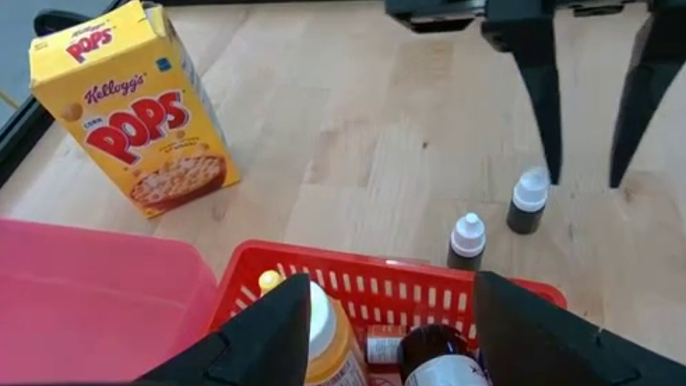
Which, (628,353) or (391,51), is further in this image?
(391,51)

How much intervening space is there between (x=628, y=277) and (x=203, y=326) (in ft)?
0.720

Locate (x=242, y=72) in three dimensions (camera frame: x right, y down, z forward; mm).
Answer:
(-89, -107, 408)

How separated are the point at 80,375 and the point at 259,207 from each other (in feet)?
0.471

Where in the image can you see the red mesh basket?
[315,277]

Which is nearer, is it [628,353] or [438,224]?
[628,353]

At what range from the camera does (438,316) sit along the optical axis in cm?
21.7

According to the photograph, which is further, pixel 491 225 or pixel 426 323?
pixel 491 225

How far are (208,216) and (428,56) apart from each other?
218 mm

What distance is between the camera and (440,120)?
332 mm

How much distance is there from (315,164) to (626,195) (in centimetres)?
20.0

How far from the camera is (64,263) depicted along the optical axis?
271 mm

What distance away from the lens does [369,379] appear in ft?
0.722

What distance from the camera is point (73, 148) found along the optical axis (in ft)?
1.246

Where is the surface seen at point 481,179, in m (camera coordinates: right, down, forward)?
(0.090, -0.009, 0.294)

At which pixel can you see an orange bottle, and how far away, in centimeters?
(333,362), 16.4 centimeters

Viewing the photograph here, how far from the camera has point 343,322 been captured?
170 mm

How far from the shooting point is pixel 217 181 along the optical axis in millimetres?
317

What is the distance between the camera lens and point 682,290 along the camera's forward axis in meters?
0.229
